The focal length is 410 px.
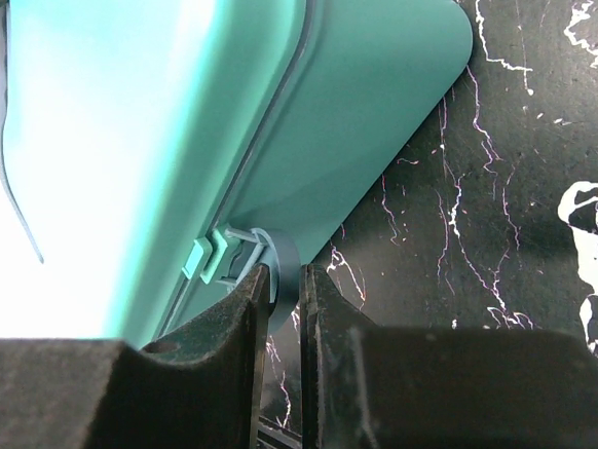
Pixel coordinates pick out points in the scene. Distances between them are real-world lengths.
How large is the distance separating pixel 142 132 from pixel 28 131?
0.362ft

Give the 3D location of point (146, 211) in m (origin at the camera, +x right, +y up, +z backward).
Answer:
(-0.048, 0.004, -0.128)

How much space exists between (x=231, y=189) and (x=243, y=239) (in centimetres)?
2.5

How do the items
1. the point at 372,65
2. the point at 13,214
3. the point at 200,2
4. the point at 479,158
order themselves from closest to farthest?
the point at 200,2 → the point at 372,65 → the point at 479,158 → the point at 13,214

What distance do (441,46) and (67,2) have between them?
0.134 m

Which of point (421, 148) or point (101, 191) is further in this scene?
point (421, 148)

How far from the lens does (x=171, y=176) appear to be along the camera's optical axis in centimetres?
11.8

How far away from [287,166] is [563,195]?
128 mm

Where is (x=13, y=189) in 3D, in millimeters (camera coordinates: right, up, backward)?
(-163, 20, -232)

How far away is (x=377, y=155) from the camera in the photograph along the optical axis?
0.206m

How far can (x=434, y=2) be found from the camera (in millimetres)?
157

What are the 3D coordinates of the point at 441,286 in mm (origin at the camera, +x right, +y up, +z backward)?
(82, -36, -231)

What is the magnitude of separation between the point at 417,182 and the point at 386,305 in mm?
84

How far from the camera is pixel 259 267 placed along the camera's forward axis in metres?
0.134

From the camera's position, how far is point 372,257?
0.260m

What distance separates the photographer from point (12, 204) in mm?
237

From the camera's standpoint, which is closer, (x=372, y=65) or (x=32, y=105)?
(x=372, y=65)

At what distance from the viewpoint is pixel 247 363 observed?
0.080 m

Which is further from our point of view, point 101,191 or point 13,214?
point 13,214

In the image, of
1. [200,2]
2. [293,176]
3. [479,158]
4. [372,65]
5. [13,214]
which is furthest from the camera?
[13,214]

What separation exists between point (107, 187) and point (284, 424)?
31.3cm

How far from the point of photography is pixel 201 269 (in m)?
0.156

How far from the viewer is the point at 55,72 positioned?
0.485ft
